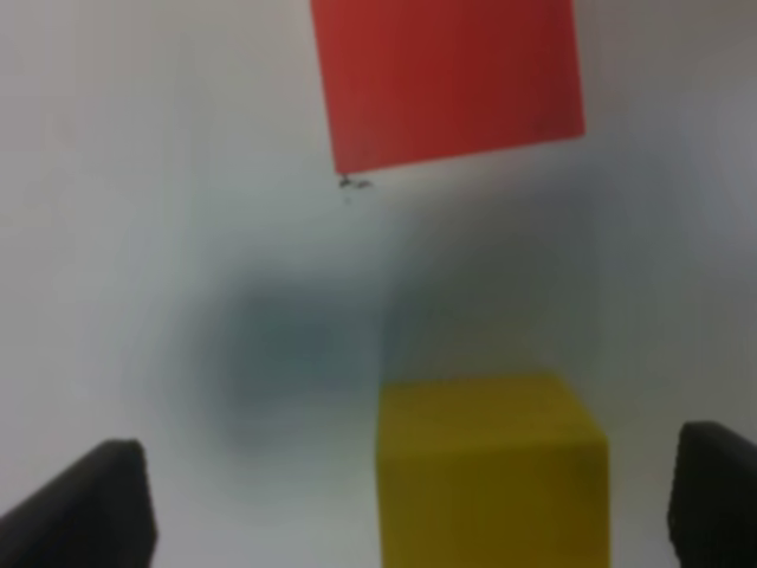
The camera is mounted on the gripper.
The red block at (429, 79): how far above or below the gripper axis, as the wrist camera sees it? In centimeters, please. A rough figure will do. Up by 6 cm.
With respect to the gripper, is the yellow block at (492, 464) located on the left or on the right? Right.
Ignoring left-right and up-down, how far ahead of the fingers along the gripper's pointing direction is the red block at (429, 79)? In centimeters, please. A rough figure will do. 2 cm.
